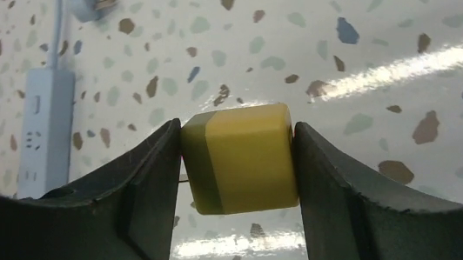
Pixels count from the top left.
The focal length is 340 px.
Q1. i wonder if the yellow charger block is wider than 20 millimetres
A1. Yes

Q2. Is the yellow charger block farther from the camera than the power strip near (50, 87), or is it the other way around?
A2. power strip

